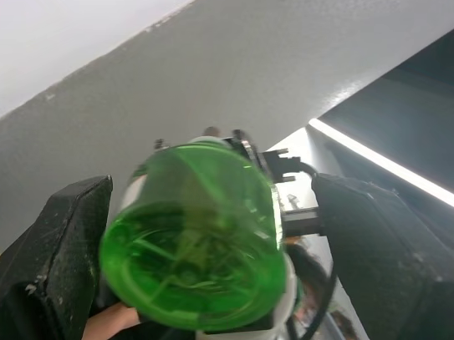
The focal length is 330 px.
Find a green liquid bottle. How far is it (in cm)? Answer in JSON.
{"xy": [195, 235], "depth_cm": 7.2}
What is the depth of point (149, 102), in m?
0.71
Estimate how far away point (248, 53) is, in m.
0.71
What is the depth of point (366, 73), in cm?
77.3
